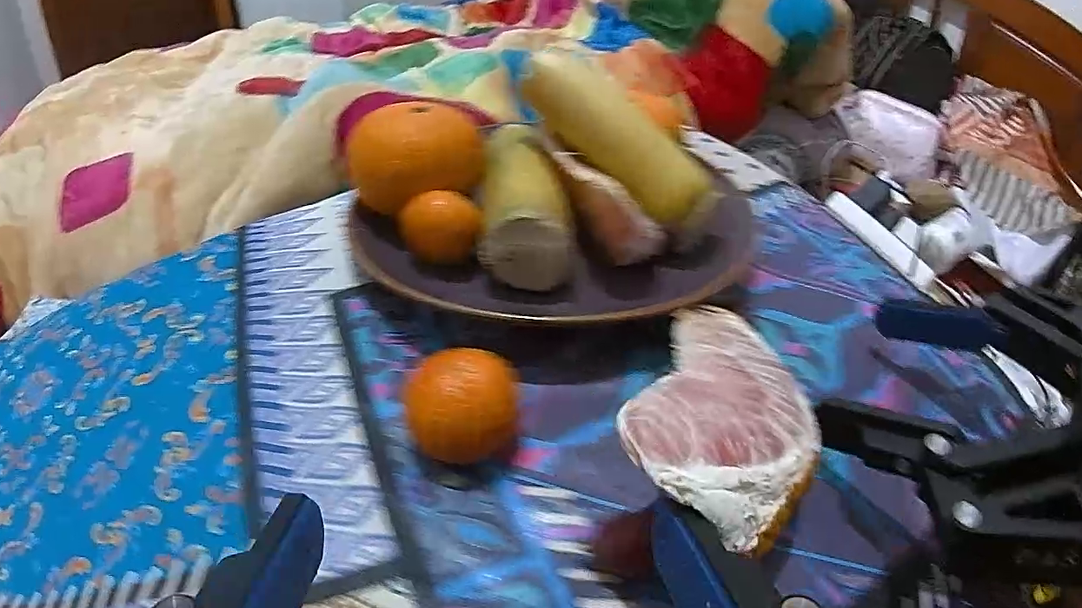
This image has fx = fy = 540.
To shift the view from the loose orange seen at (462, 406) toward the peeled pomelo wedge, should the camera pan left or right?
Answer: Right
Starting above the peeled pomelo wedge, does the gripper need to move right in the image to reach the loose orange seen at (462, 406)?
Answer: No
